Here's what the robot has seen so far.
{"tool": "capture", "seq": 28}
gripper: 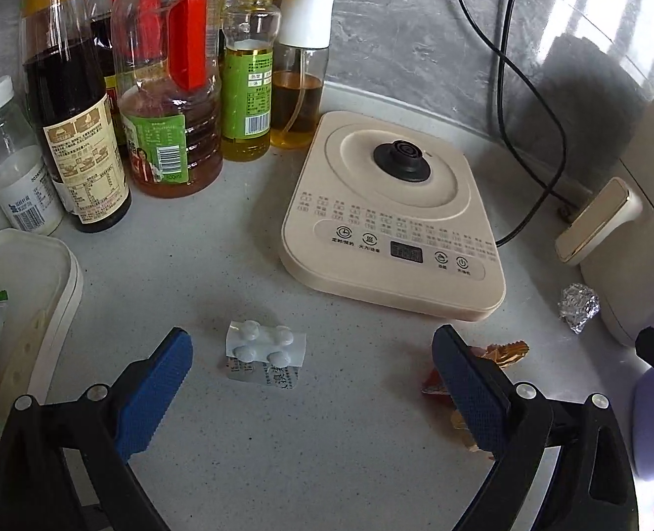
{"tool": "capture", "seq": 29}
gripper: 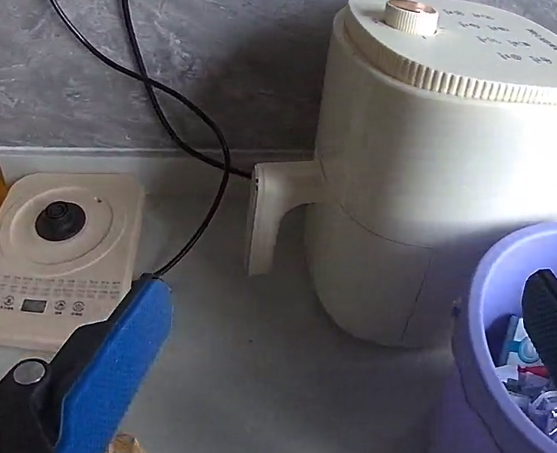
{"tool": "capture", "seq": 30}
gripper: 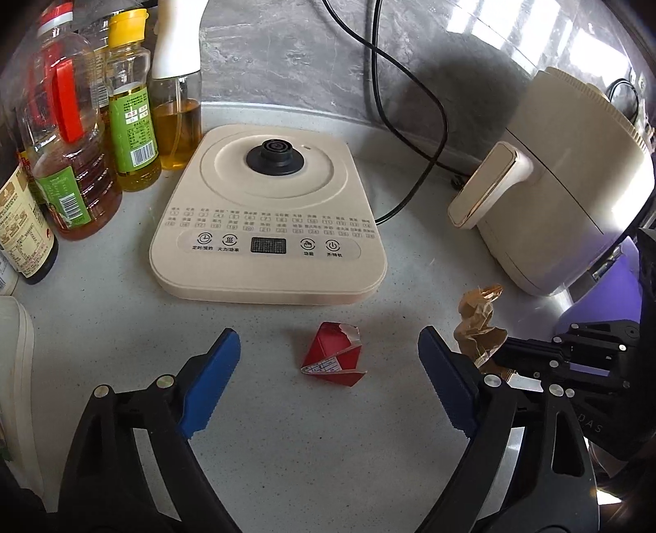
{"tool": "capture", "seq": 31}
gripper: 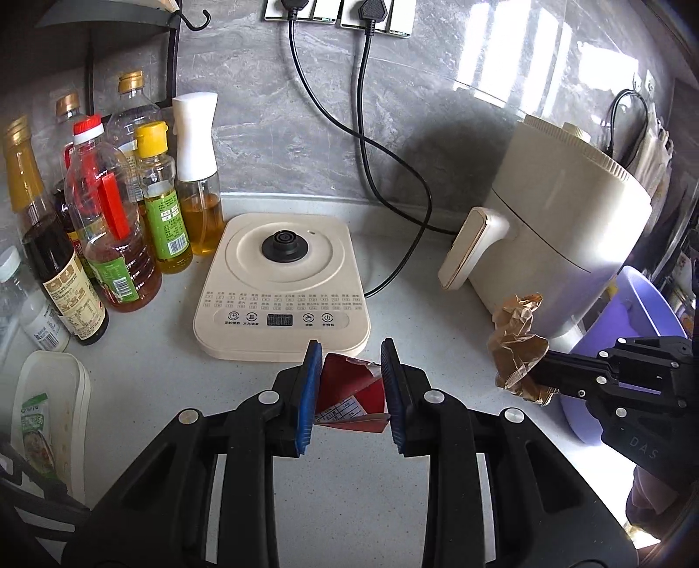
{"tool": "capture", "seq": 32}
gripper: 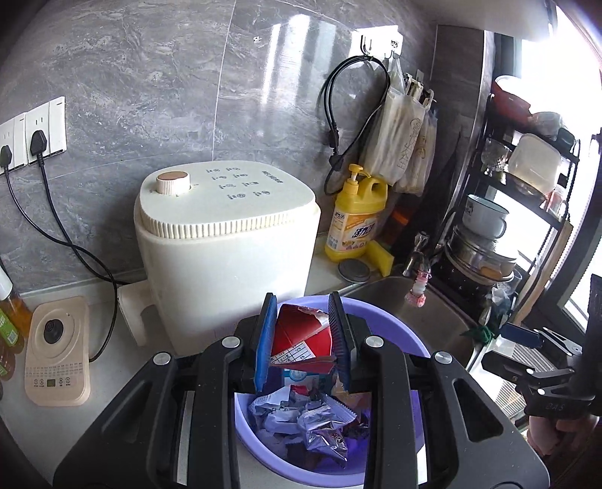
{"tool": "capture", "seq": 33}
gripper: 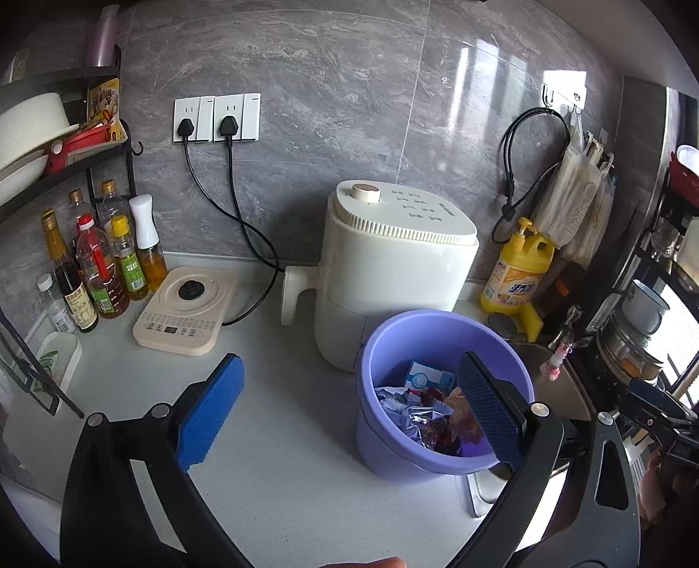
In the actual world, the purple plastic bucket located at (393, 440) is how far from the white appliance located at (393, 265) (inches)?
7.1
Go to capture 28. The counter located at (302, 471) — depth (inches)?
5.3
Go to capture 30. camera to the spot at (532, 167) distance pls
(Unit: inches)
7.0
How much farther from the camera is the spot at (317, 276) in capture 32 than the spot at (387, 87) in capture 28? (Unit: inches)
9.0
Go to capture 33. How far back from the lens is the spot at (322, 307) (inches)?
15.1
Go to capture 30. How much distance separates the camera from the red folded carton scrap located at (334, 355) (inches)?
5.6
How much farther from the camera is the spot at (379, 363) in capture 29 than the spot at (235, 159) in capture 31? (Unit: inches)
2.4
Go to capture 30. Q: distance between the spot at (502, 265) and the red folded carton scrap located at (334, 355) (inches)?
9.3
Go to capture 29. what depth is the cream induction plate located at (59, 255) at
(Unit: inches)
16.2
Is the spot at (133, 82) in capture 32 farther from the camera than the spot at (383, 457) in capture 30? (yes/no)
Yes
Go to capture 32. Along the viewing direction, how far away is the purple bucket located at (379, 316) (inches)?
9.1
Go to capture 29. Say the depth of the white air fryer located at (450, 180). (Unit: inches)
10.3
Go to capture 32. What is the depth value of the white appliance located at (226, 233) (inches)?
6.9
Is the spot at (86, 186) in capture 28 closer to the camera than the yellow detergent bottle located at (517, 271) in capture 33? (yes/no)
Yes
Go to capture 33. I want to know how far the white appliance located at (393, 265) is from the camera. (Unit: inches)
11.6
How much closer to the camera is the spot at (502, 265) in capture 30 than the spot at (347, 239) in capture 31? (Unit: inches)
3.9
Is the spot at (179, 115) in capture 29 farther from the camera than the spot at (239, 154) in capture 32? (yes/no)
Yes
